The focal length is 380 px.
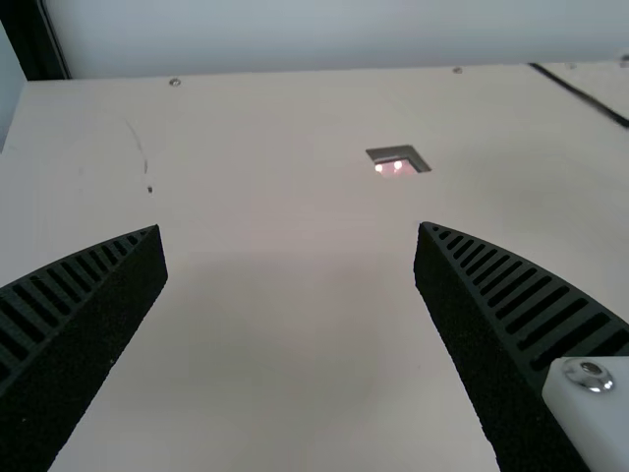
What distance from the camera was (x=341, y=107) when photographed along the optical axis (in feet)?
1.620

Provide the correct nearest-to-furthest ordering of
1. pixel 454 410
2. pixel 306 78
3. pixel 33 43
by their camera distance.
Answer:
1. pixel 454 410
2. pixel 33 43
3. pixel 306 78

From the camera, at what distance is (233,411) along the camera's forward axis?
23.2cm

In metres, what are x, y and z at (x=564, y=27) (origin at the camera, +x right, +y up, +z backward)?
(0.466, 0.378, -0.708)

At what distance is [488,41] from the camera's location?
2.212ft

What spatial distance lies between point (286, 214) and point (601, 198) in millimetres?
360

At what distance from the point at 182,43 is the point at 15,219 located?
0.321 m

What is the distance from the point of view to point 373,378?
25.7 centimetres

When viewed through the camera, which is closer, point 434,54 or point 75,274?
point 75,274

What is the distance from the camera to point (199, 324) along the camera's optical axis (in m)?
0.267

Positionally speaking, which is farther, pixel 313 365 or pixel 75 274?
pixel 313 365

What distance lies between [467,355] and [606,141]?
22.88 inches

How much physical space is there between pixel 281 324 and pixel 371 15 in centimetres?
50.1

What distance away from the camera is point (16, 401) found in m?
0.069

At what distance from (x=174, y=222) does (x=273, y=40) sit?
351 mm

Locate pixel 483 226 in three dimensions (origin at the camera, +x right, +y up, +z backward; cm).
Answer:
(16.4, 0.3, -37.1)

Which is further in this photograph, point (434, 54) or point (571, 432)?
point (434, 54)

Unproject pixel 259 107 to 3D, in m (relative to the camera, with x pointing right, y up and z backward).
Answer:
(-0.067, 0.150, -0.470)

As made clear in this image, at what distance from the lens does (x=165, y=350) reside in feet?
0.827

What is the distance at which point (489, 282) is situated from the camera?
9.3 cm

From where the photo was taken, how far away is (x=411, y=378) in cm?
25.9

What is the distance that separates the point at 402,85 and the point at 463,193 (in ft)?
0.775

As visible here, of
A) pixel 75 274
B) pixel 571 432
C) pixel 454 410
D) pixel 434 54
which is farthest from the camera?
pixel 434 54
